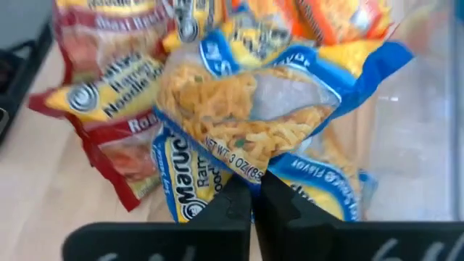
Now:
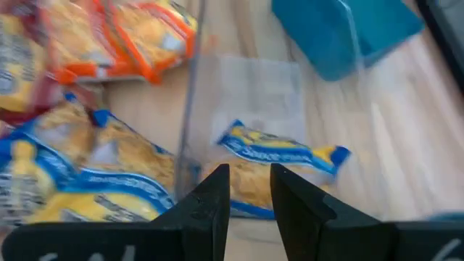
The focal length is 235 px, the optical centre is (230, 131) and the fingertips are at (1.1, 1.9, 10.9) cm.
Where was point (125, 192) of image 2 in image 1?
[323, 188]
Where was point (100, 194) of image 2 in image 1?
[298, 184]
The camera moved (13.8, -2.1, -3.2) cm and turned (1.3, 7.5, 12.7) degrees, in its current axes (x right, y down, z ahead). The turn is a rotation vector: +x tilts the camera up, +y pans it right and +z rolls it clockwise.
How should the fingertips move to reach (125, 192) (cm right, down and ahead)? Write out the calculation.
Match in image 1: (323, 188)
Lens distortion: small
Corrected for the turn = (323, 188) rotated by (-1.3, -7.5, -12.7) degrees = (300, 173)
Parallax in x = 300 - 125 = 175 px
Pixels from centre = 300 - 230 = 70 px
Depth = (focal length * move right - pixels from centre * move ahead) / parallax = (235 * 13.8 - 70 * (-3.2)) / 175 = (3243 - (-224)) / 175 = 3467 / 175 = 19.8 cm
Right of the camera = (x - centre x) * depth / focal length = (125 - 230) * 19.8 / 235 = -8.8 cm
Down from the camera = (y - centre y) * depth / focal length = (192 - 131) * 19.8 / 235 = 5.1 cm
From the fingertips = (right, down, depth) - fingertips = (-8.8, 5.1, 19.8) - (1.1, 1.9, 10.9) = (-9.9, 3.2, 8.9) cm
Would the fingertips close on that exact spot? no
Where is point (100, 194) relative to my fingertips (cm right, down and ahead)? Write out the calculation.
Match in image 1: (298, 184)
Lens distortion: small
Corrected for the turn = (298, 184) rotated by (-1.3, -7.5, -12.7) degrees = (276, 175)
Parallax in x = 276 - 100 = 176 px
Pixels from centre = 276 - 230 = 46 px
Depth = (focal length * move right - pixels from centre * move ahead) / parallax = (235 * 13.8 - 46 * (-3.2)) / 176 = (3243 - (-147.2)) / 176 = 3390.2 / 176 = 19.3 cm
Right of the camera = (x - centre x) * depth / focal length = (100 - 230) * 19.3 / 235 = -10.7 cm
Down from the camera = (y - centre y) * depth / focal length = (194 - 131) * 19.3 / 235 = 5.2 cm
From the fingertips = (right, down, depth) - fingertips = (-10.7, 5.2, 19.3) - (1.1, 1.9, 10.9) = (-11.8, 3.3, 8.4) cm
Would the fingertips close on that exact spot? no
